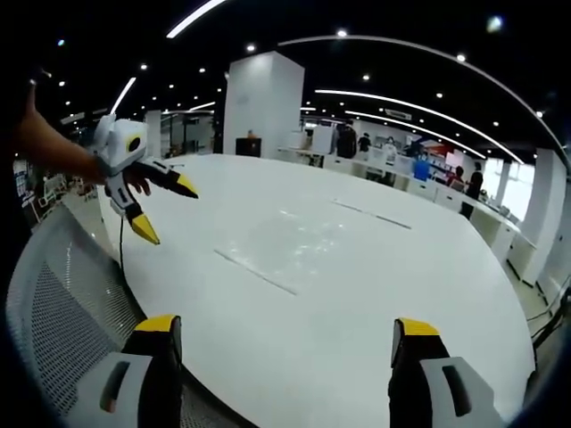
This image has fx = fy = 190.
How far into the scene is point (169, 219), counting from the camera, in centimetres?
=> It's roughly 39.5 centimetres from the lens.
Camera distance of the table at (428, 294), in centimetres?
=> The depth is 24.7 centimetres.
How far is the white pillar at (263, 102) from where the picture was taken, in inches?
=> It's roughly 81.0 inches from the lens.
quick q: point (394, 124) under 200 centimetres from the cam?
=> No.
